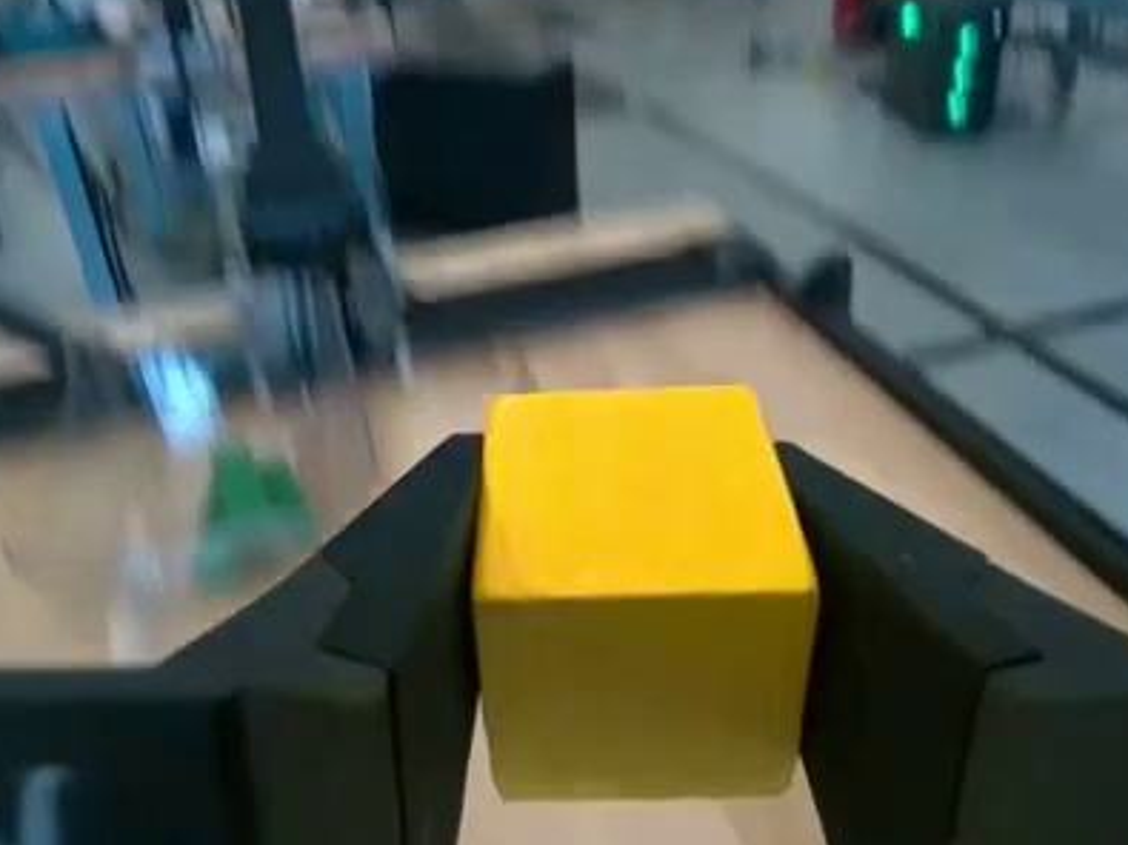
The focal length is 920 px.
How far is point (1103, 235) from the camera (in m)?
2.74
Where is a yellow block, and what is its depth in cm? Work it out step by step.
Position in the image: (643, 572)
Endpoints: (472, 598), (817, 590)
Apparent size = √((817 − 472)² + (598 − 590)²) = 345 px
Actual size ≈ 2.9 cm
Distance from the camera = focal length × actual size ÷ apparent size = 920 × 2.9 ÷ 345 = 7.7 cm
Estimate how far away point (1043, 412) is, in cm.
197.5
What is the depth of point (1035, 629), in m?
0.06
